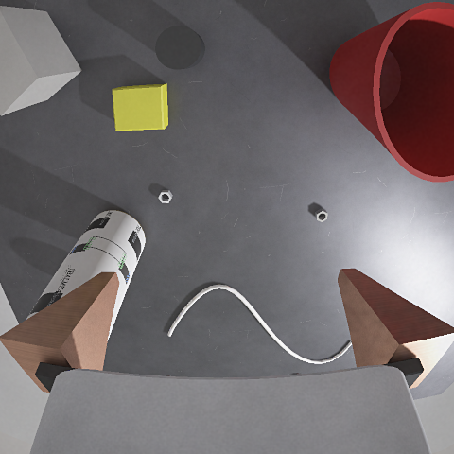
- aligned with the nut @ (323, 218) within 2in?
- No
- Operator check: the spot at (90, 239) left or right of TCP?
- Left
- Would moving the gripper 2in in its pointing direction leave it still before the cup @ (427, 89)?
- Yes
